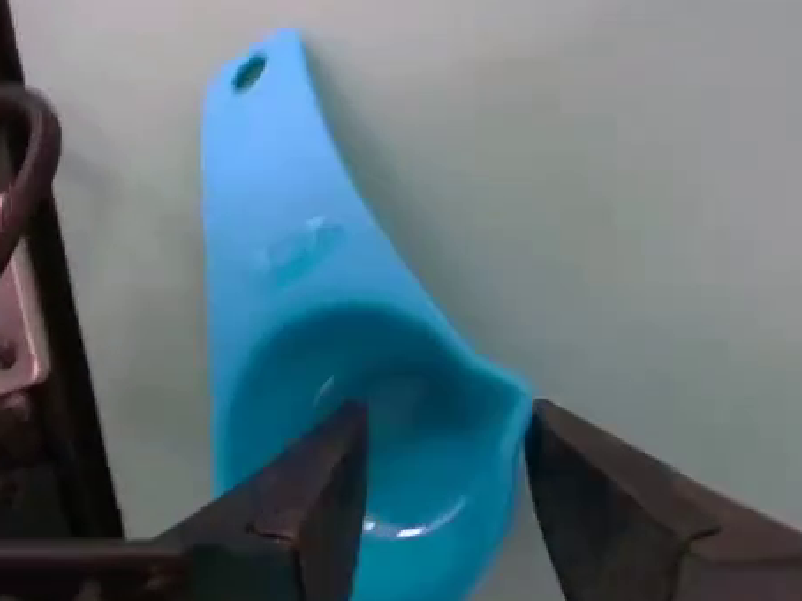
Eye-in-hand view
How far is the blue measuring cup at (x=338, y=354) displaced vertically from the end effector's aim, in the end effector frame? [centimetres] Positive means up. 0.7
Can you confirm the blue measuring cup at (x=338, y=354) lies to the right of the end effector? Nope.
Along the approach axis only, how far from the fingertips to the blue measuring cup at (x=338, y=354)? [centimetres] 1.7
